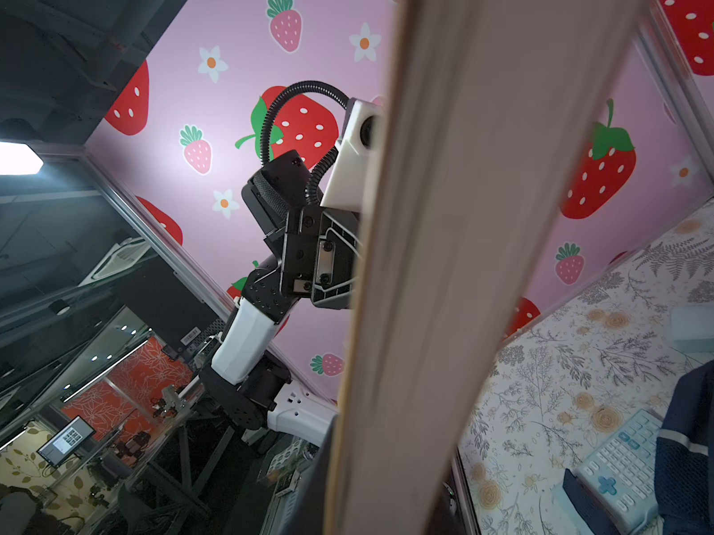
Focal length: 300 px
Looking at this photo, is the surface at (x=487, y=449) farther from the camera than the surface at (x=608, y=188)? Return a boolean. False
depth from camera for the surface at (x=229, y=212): 28.0 inches.
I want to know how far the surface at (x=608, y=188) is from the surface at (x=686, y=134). 6.6 inches.
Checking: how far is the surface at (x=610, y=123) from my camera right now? 23.0 inches.
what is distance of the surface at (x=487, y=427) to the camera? 21.6 inches.
